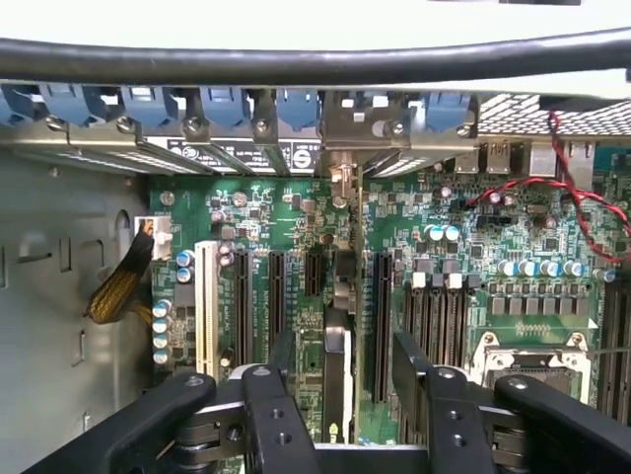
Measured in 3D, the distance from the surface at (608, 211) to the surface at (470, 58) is 22 centimetres.
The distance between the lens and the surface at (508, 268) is 23 centimetres.
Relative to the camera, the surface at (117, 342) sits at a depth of 21 centimetres.
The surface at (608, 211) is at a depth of 23 centimetres.
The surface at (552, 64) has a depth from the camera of 8 centimetres.
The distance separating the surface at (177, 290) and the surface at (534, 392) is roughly 19 centimetres.
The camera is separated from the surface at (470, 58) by 7 centimetres.
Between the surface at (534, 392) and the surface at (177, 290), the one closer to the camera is the surface at (534, 392).
